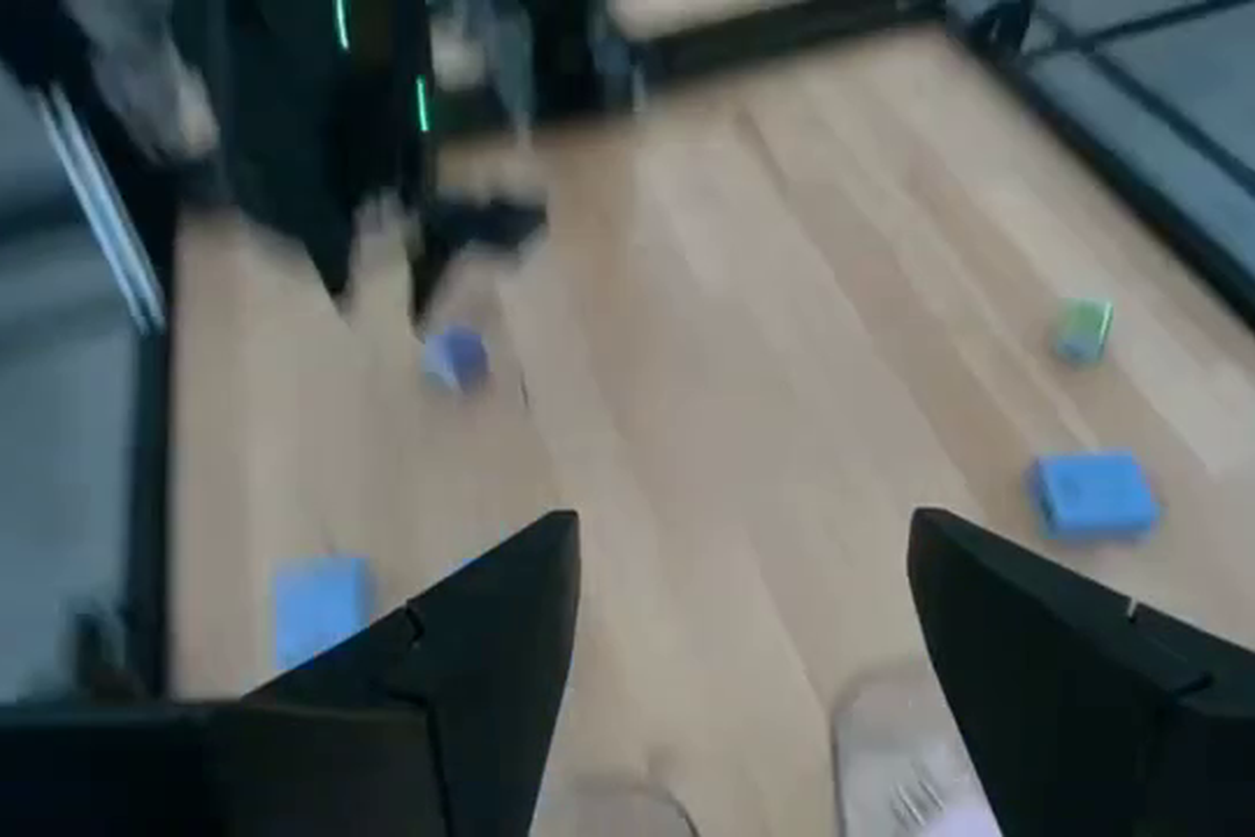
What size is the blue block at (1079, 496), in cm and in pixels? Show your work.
Real span: about 6.2 cm
Endpoints: (1035, 498), (1151, 493)
Apparent span = sqrt((1151 - 1035)^2 + (498 - 493)^2) = 116 px
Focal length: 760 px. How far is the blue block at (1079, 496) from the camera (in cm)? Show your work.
Distance from the camera = focal length * real span / apparent span = 760 * 6.2 / 116 = 40.6 cm
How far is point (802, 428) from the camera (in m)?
0.487
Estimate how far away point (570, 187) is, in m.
0.627
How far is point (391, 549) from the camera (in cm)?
45.4
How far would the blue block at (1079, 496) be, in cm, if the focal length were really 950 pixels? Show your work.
Distance from the camera = focal length * real span / apparent span = 950 * 6.2 / 116 = 50.8 cm
